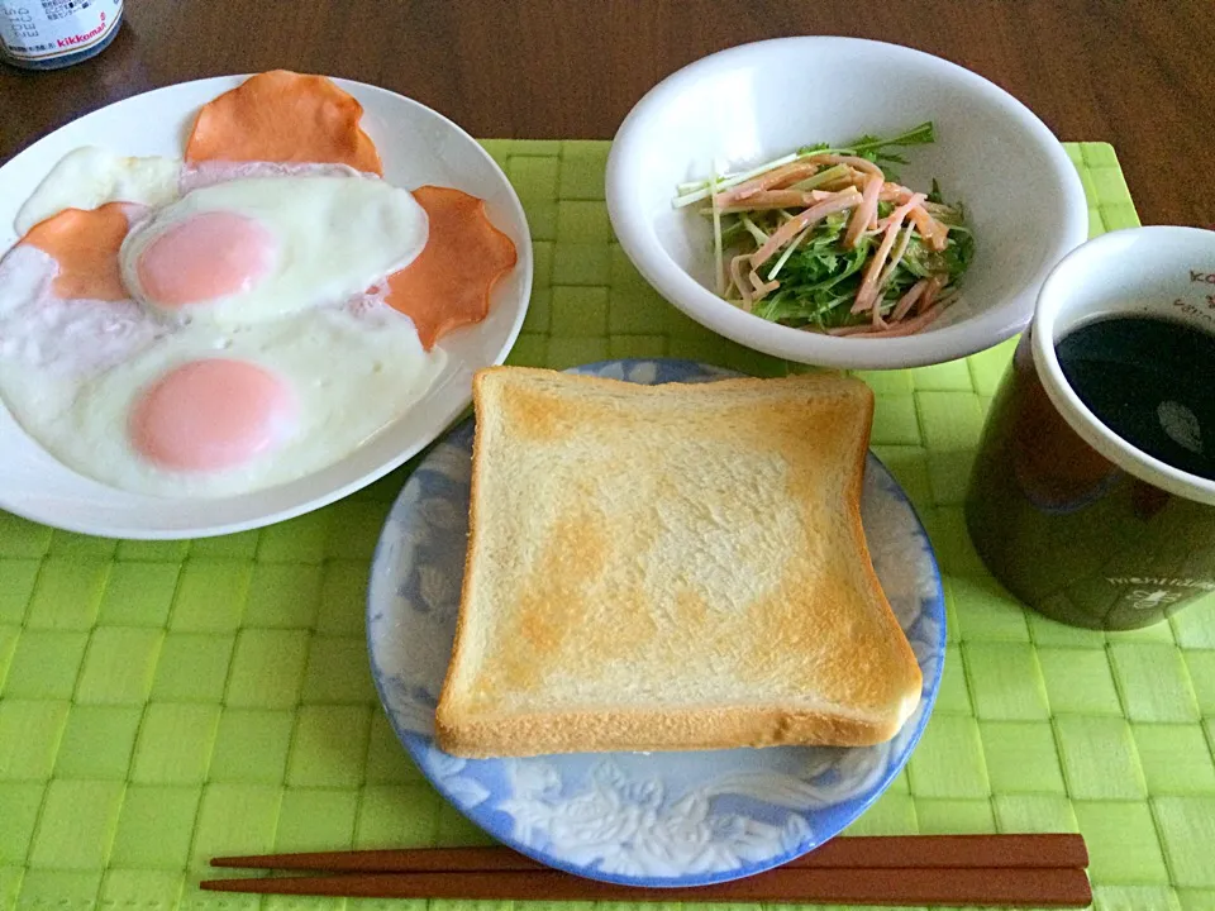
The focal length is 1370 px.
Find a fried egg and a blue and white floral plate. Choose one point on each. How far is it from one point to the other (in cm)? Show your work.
Fried egg: at (271, 247), depth ≈ 47.7 cm
Blue and white floral plate: at (630, 786), depth ≈ 35.5 cm
Offset across the image ≈ 20.0 cm
Depth offset = 47.7 - 35.5 = 12.2 cm
Distance = √(offset across the image² + depth offset²) = √(20.0² + 12.2²) = 23.4 cm
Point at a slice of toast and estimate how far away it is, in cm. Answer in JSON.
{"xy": [671, 572], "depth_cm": 38.4}
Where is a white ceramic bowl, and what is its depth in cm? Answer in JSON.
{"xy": [846, 109], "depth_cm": 48.8}
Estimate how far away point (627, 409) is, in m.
0.424
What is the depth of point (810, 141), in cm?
49.3
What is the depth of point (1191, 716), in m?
0.379
